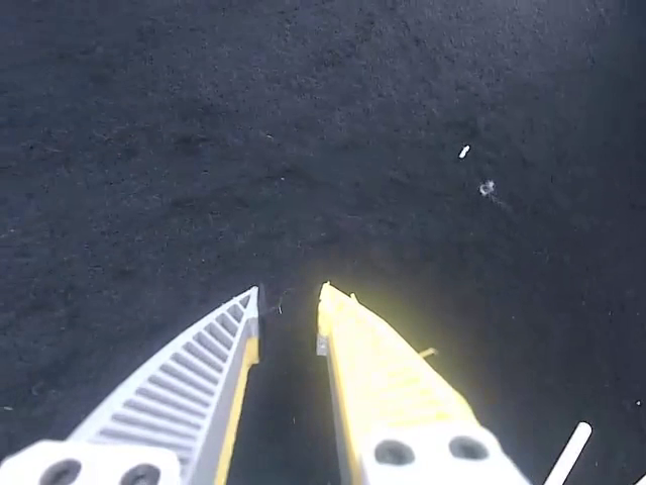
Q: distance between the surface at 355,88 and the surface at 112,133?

about 11 centimeters

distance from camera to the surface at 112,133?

about 17 centimeters

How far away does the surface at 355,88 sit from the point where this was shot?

about 21 centimeters

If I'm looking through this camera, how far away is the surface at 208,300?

about 17 centimeters

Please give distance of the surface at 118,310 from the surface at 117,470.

about 10 centimeters

